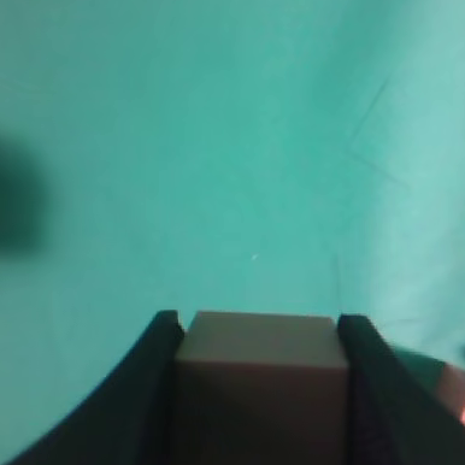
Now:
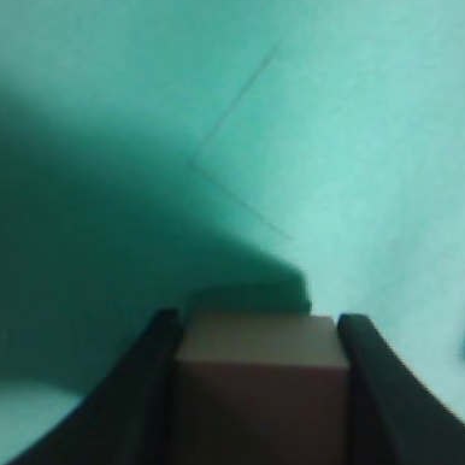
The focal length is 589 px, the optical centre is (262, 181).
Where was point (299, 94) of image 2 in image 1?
[402, 105]
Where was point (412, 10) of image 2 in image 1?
[463, 49]
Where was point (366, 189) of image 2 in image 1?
[451, 155]
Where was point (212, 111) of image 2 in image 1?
[354, 120]
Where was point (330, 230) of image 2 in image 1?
[432, 181]
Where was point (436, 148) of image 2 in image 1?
out of view
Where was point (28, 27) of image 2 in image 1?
[256, 89]
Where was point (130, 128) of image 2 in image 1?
[311, 135]
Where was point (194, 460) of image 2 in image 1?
on the gripper
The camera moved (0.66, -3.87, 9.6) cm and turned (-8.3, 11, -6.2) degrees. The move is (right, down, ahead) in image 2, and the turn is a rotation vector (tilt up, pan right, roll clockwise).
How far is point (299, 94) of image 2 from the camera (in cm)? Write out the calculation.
Match in image 1: (402, 105)
Lens distortion: small
With the camera's turn undone = (402, 105) rotated by (8.3, -11, 6.2) degrees = (301, 29)
Shift in y = 29 - 94 = -65 px
Pixels from centre = 29 - 181 = -152 px
Depth = (focal length * move down - pixels from centre * move ahead) / shift = (589 * (-3.87) - (-152) * 9.6) / (-65) = (-2279.43 - (-1459.2)) / (-65) = -820.23 / (-65) = 12.6 cm
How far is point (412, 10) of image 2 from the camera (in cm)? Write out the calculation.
Match in image 1: (463, 49)
Lens distortion: small
With the camera's turn undone = (463, 49) rotated by (8.3, -11, 6.2) degrees = (366, -19)
Shift in x = 366 - 412 = -46 px
Pixels from centre = 366 - 262 = 104 px
Depth = (focal length * move right - pixels from centre * move ahead) / shift = (589 * 0.66 - 104 * 9.6) / (-46) = (388.74 - 998.4) / (-46) = -609.66 / (-46) = 13.3 cm
